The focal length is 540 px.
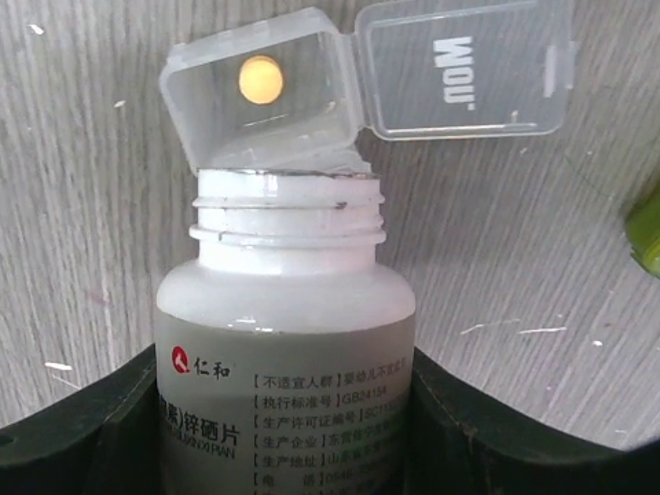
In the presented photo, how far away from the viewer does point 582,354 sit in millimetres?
205

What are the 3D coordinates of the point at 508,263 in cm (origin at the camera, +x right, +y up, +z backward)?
(5.6, -0.5, -17.6)

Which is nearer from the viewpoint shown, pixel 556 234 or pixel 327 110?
pixel 327 110

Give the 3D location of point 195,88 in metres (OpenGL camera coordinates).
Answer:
(-0.029, 0.034, -0.117)

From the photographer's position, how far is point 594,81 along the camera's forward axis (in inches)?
5.70

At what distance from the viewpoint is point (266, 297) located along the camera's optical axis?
0.283ft

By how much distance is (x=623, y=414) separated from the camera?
23.1 cm

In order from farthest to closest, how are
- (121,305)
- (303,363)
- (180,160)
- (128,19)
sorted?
1. (121,305)
2. (180,160)
3. (128,19)
4. (303,363)

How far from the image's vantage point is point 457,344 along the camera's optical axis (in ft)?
0.639

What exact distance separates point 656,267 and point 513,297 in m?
0.044

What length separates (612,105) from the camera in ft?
0.490

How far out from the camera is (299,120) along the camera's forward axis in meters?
0.137

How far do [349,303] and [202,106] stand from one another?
0.198ft

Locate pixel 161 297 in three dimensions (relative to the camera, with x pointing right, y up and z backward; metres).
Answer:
(-0.030, -0.009, -0.096)

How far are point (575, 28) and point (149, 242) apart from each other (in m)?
0.124

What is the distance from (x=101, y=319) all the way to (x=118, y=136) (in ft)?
0.212

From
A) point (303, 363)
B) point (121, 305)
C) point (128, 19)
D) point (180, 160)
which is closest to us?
point (303, 363)

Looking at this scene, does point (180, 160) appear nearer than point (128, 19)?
No

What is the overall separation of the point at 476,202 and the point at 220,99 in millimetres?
80

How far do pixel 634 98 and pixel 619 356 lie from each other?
0.105m

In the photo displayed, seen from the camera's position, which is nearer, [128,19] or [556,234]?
[128,19]

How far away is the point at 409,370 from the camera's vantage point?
104 mm

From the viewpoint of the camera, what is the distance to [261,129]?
136 mm
